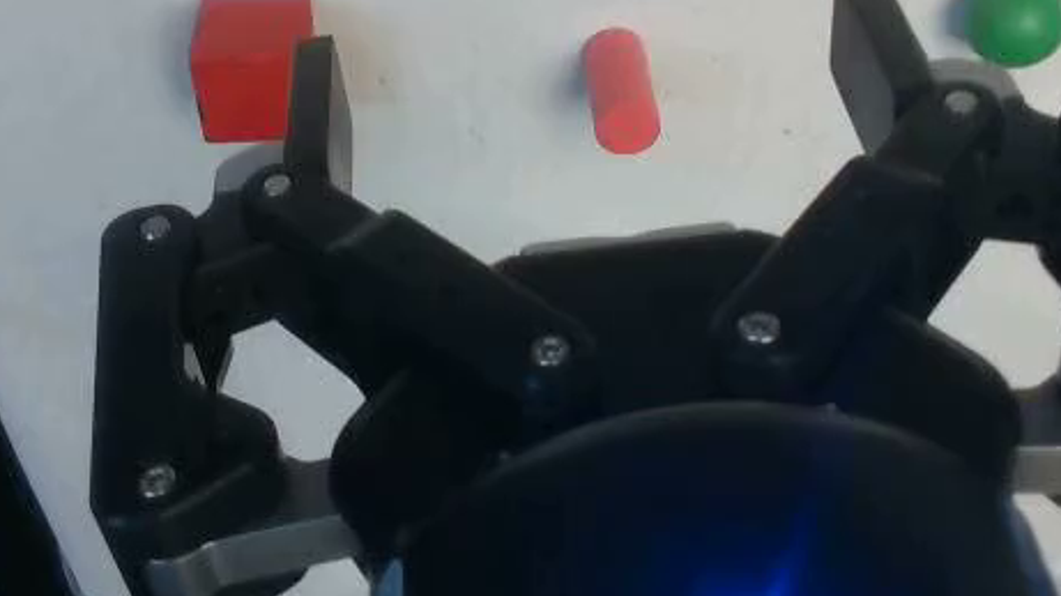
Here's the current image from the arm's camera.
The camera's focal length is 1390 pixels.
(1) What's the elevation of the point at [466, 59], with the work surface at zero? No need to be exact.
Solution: 0cm
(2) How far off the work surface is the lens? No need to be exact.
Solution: 56cm
